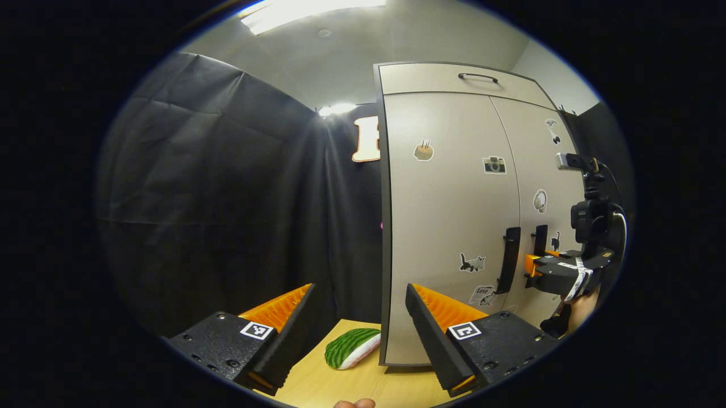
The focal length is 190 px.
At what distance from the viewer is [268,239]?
611 millimetres

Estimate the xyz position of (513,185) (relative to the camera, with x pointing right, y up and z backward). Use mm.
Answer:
(291, 48, -258)

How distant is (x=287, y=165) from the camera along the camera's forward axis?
73.9cm

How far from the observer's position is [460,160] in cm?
29.2

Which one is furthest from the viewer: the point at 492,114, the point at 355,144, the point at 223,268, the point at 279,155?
the point at 355,144

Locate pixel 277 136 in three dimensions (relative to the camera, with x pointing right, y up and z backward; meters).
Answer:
(-0.368, 0.349, -0.673)

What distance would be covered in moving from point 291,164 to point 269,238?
38.6cm

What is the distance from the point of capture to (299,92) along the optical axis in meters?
0.86

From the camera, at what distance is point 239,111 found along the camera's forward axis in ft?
1.51

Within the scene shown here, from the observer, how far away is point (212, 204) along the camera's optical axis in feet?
1.35

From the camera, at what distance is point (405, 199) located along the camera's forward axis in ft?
1.05

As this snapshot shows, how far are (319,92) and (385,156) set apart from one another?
3.366 feet

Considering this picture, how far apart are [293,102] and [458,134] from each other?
0.86 metres

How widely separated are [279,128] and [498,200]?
84.2 centimetres

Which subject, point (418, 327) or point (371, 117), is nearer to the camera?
point (418, 327)

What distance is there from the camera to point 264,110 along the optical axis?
0.58 meters

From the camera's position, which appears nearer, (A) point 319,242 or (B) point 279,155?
(B) point 279,155

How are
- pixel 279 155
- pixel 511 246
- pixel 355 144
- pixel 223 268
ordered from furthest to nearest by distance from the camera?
pixel 355 144 → pixel 279 155 → pixel 223 268 → pixel 511 246

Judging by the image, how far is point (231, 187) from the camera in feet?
1.56

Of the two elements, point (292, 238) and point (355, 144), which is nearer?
point (292, 238)

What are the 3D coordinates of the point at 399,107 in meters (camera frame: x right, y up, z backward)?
(0.079, 0.245, -0.330)

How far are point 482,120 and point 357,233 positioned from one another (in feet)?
2.77

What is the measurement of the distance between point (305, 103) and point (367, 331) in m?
1.44
